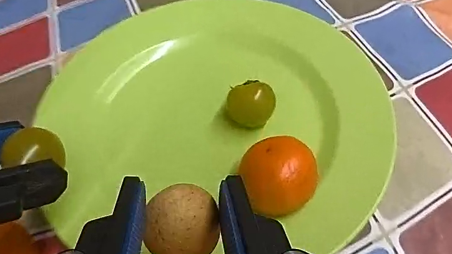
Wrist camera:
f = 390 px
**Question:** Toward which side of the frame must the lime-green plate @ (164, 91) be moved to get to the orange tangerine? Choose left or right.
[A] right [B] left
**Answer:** [A]

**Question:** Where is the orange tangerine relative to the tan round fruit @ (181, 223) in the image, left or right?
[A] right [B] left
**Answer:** [A]

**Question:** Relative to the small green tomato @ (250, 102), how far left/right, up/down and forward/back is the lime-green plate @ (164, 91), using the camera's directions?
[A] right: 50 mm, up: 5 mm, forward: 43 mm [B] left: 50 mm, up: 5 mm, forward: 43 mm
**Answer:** [B]

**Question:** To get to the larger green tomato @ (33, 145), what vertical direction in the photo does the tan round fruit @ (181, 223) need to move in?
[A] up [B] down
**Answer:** [A]

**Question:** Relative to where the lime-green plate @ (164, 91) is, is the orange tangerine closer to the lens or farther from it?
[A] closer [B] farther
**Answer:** [A]

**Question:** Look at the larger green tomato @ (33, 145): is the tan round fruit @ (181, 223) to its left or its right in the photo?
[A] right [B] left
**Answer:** [A]

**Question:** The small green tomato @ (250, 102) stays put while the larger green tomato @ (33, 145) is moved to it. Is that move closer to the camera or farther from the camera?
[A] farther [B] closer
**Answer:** [A]

